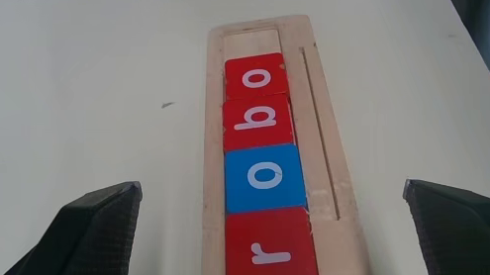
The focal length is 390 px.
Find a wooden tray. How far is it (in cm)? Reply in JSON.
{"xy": [340, 246], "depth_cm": 12.7}
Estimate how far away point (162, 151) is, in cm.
17.1
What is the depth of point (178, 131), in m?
0.177
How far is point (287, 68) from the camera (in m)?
0.183
